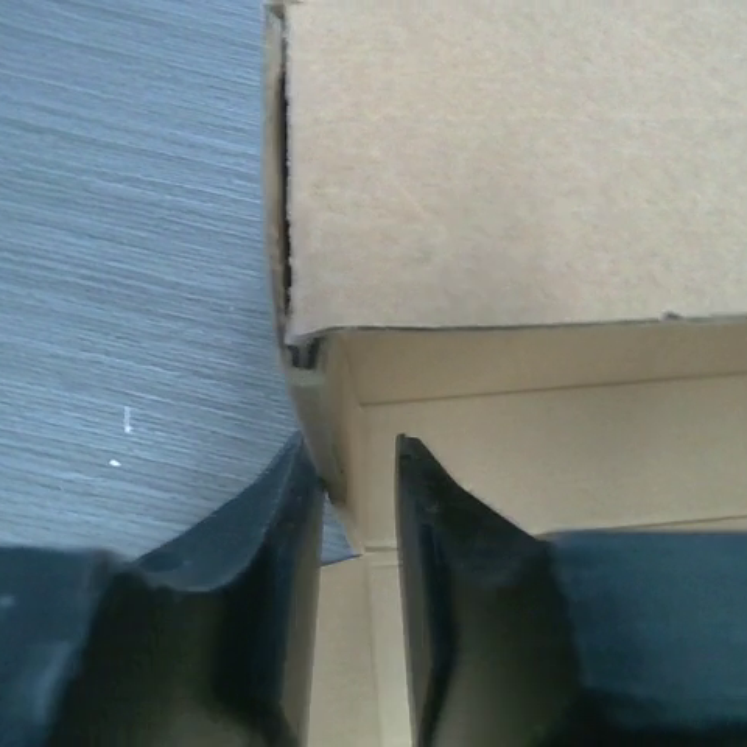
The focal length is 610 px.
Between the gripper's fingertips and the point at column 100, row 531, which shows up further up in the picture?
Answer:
the gripper's fingertips
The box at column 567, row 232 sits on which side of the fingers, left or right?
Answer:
right
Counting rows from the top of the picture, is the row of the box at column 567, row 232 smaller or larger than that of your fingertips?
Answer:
smaller
